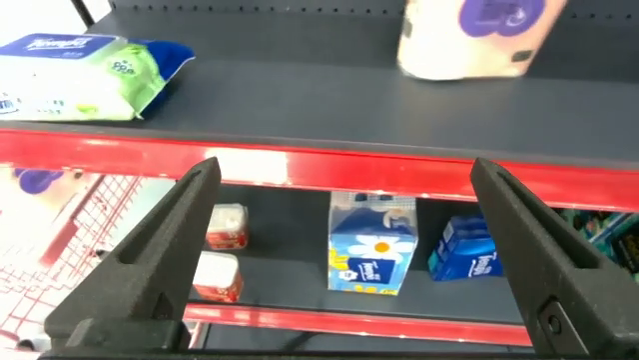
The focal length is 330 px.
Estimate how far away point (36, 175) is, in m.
0.635
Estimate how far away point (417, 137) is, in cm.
31.1
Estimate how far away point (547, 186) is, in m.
0.296
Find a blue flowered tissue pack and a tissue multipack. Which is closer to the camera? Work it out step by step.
Blue flowered tissue pack: pixel (371, 219), depth ≈ 50.8 cm
Tissue multipack: pixel (464, 258), depth ≈ 58.9 cm
Depths: 50.8 < 58.9
Answer: blue flowered tissue pack
